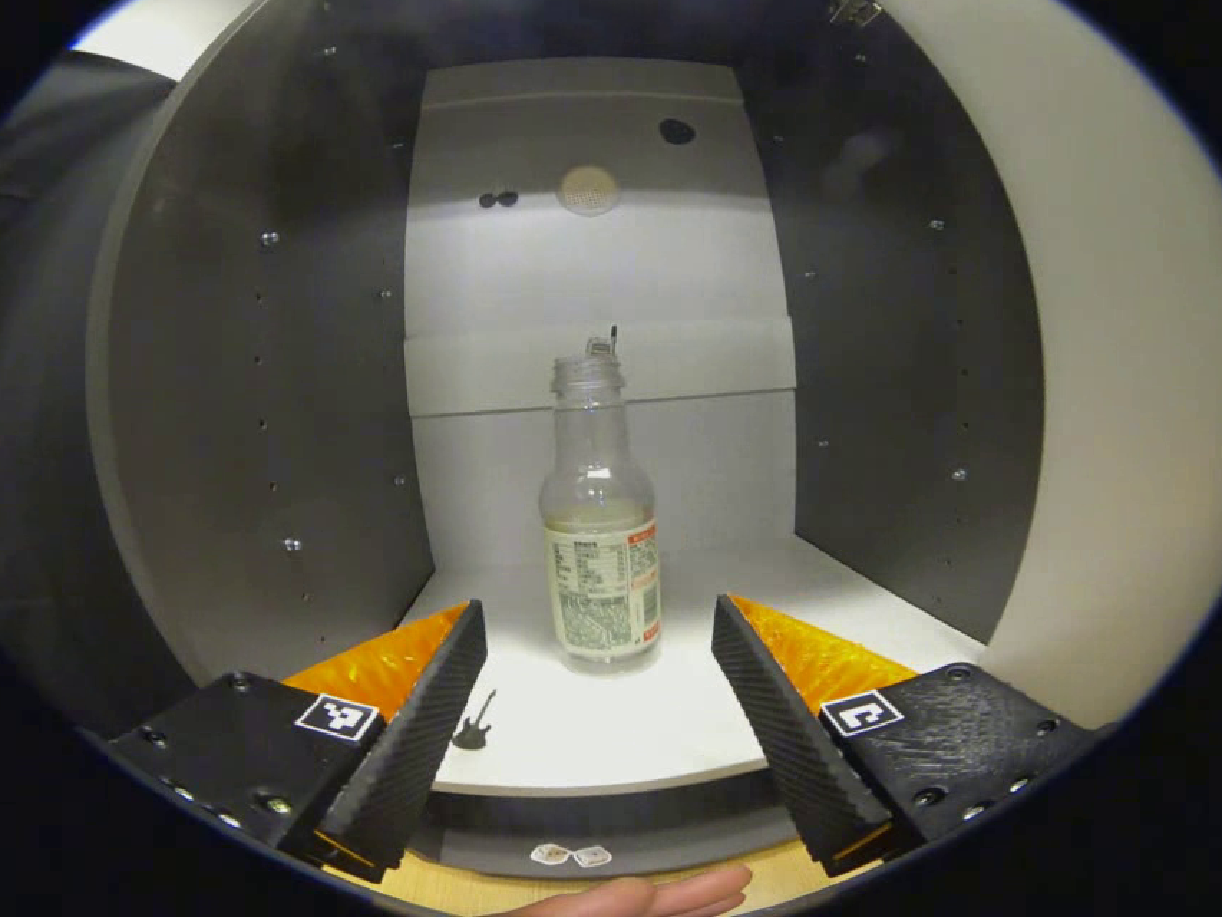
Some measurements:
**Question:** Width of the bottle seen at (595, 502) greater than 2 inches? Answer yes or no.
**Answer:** no

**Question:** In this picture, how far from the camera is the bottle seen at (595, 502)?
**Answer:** about 3.8 inches

